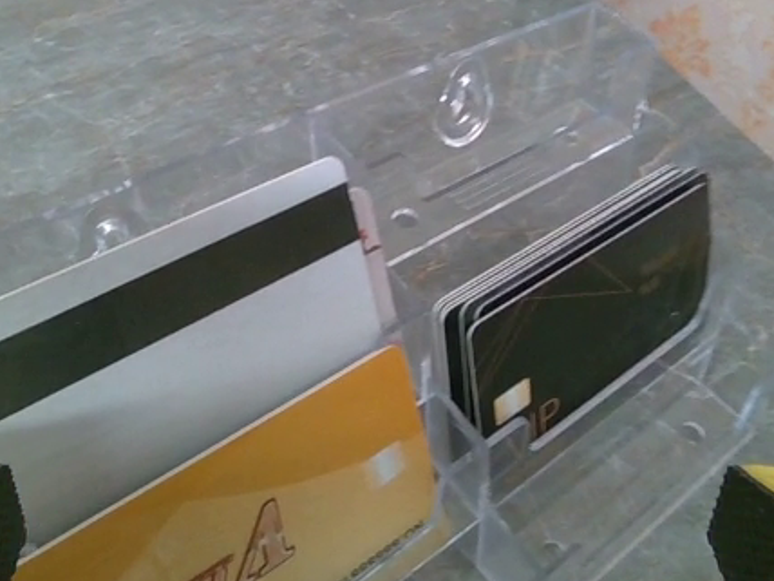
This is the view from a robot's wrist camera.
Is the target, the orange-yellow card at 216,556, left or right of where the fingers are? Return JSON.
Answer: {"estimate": "left"}
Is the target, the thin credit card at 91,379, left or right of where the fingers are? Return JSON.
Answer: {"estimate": "left"}
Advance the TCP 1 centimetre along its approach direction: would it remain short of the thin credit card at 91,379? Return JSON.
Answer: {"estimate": true}
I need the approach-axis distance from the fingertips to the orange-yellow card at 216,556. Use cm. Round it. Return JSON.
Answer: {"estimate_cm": 2}
